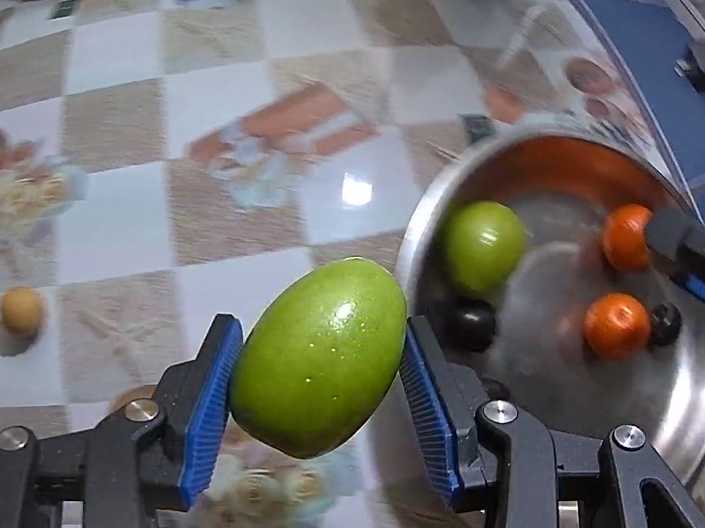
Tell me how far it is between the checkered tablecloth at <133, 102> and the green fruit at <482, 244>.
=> Approximately 21.0 centimeters
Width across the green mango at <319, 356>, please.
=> Approximately 3.5 centimeters
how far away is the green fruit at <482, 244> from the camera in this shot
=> Approximately 19.3 centimeters
